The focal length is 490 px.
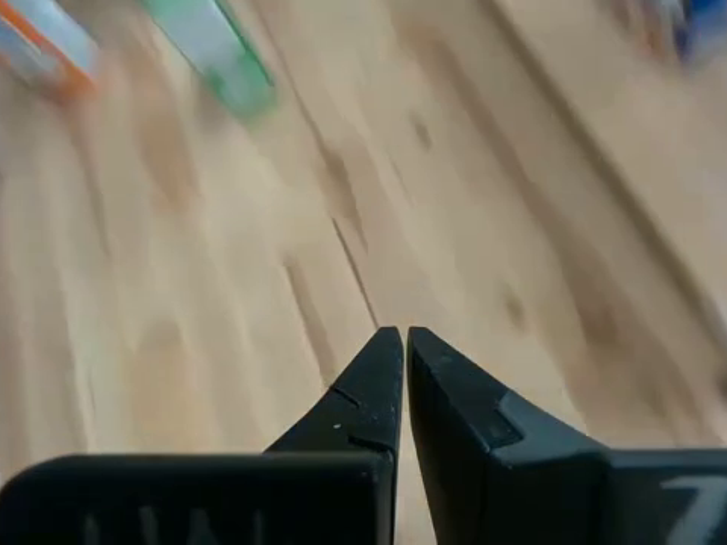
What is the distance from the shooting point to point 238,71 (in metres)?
0.36

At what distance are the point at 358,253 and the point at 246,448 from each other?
0.14 meters

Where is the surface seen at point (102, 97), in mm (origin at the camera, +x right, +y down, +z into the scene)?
(-241, -161, 454)

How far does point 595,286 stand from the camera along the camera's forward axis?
0.944 feet

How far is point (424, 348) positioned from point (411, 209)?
25.0 centimetres

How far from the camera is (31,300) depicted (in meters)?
0.40

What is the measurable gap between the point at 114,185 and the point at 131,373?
164 millimetres

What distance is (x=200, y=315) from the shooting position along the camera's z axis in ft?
1.16

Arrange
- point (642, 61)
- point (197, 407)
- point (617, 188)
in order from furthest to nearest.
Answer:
point (197, 407) > point (617, 188) > point (642, 61)

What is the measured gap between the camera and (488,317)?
11.77 inches

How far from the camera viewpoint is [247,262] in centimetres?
35.6

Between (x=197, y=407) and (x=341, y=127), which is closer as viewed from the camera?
(x=197, y=407)

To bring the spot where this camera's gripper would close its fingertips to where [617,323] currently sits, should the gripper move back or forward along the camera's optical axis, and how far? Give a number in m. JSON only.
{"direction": "forward", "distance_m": 0.169}

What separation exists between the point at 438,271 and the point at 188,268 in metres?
0.18

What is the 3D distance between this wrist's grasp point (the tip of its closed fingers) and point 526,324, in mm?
201

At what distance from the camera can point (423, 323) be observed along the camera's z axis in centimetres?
30.8

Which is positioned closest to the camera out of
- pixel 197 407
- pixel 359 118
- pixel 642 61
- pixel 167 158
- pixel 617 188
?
pixel 642 61

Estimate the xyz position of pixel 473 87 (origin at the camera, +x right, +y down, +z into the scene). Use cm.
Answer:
(7.9, -13.3, 35.3)

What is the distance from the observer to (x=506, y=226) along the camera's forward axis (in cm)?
31.4

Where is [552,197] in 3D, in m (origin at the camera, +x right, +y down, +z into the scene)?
(0.119, -0.048, 0.312)

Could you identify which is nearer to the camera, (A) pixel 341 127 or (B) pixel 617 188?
(B) pixel 617 188

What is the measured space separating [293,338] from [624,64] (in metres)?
0.26

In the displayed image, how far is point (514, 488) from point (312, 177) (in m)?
0.33

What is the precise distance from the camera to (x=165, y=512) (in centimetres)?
3.5

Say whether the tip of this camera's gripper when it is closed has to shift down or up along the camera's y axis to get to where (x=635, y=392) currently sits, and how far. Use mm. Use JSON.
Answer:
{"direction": "down", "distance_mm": 47}

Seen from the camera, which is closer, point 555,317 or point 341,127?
point 555,317

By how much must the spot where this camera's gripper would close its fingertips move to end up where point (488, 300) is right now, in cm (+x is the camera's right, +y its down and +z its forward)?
(6.5, -0.1, 19.3)
